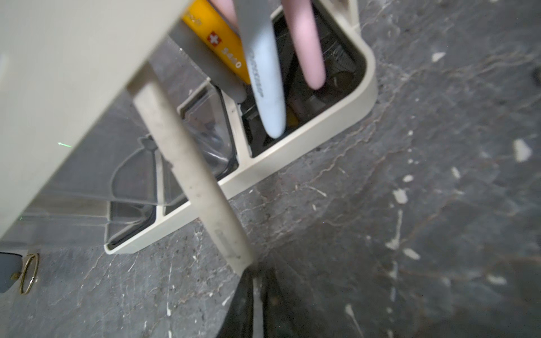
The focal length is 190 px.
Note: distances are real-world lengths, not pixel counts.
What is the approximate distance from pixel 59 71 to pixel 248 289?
8.3cm

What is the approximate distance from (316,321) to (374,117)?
0.298ft

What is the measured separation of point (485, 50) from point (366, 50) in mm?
45

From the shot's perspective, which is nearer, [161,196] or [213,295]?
[213,295]

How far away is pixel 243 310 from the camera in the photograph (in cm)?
6.5

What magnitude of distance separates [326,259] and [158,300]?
129mm

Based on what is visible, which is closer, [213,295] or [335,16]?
[335,16]

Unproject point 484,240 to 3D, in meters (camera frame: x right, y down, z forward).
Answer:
(0.075, 0.022, 0.064)

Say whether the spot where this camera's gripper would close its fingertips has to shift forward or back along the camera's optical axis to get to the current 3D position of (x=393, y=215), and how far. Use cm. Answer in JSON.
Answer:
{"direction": "back", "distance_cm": 1.7}

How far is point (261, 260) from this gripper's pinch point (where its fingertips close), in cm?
0.9

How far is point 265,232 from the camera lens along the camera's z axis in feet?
0.35

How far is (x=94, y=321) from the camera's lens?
0.587ft

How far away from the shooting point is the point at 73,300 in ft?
0.69

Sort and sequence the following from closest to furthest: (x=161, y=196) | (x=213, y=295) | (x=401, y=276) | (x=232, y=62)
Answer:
(x=401, y=276) < (x=232, y=62) < (x=213, y=295) < (x=161, y=196)

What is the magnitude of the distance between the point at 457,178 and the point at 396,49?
0.06 m

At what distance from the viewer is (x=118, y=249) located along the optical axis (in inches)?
6.05

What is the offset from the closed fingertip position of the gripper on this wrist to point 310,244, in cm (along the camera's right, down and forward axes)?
(2.4, -1.7, -0.3)

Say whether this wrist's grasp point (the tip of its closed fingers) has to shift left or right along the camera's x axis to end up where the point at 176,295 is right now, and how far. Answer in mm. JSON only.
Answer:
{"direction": "left", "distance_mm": 59}

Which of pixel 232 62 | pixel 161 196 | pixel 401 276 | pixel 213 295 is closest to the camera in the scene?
pixel 401 276

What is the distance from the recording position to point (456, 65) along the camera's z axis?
0.257ft

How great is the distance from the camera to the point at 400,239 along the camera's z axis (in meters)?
0.07

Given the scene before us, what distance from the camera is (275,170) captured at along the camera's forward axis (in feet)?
0.36

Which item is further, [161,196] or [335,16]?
[161,196]

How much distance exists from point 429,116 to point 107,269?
10.73 inches

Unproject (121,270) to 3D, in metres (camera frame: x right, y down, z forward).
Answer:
(-0.128, 0.087, 0.175)

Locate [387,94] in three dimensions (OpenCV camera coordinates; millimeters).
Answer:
(60, -33, 90)

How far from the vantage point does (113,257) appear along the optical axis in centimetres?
18.7
